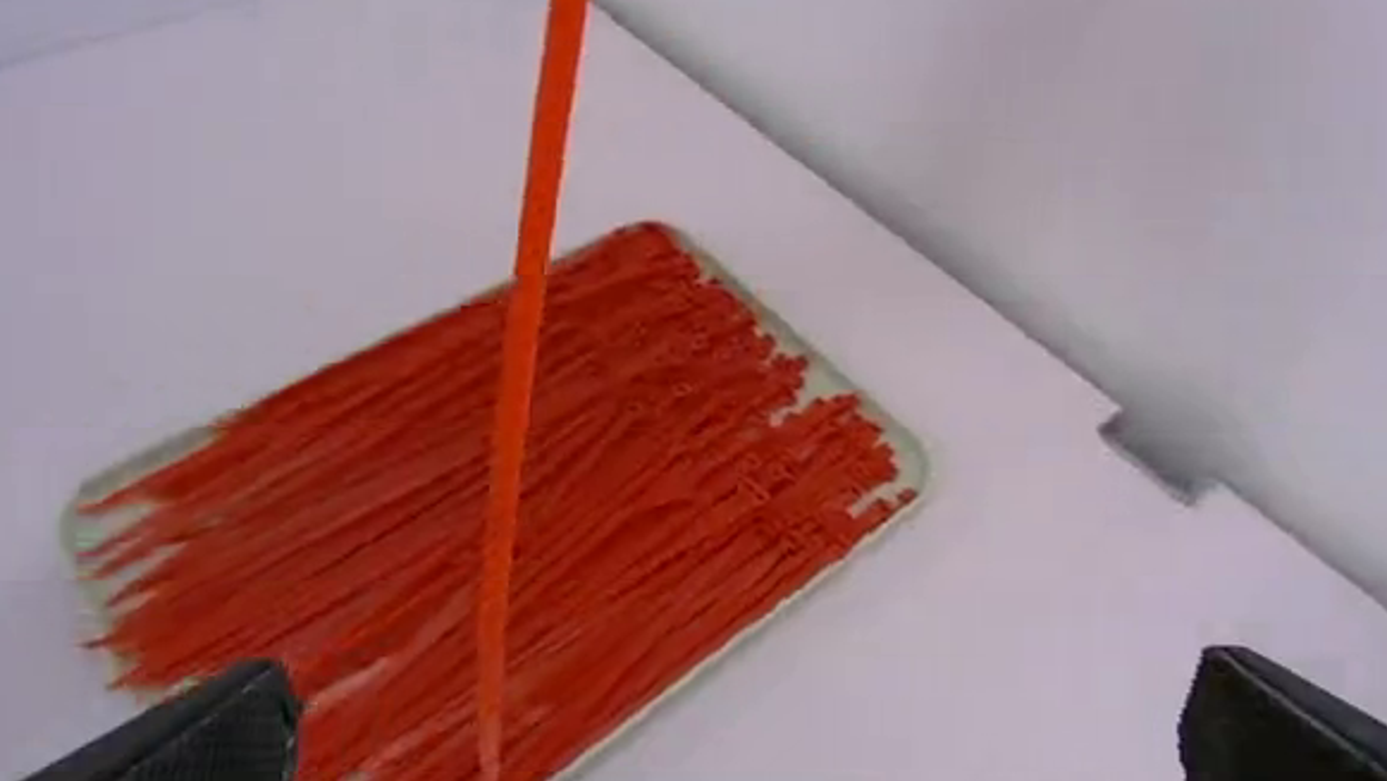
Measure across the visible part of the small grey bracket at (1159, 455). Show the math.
Real span ≈ 6.4 cm
Edges: (1113, 418), (1205, 491)
Span in the image = √((1205 - 1113)² + (491 - 418)²) = 117 px
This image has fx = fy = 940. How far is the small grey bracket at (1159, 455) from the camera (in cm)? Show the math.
Depth = focal length × real span / span in the image = 940 × 6.4 / 117 = 51.4 cm
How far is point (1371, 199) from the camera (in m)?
0.425
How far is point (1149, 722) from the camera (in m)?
0.432
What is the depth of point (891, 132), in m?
0.635
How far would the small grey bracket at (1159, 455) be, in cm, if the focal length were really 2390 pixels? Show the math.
Depth = focal length × real span / span in the image = 2390 × 6.4 / 117 = 130.7 cm
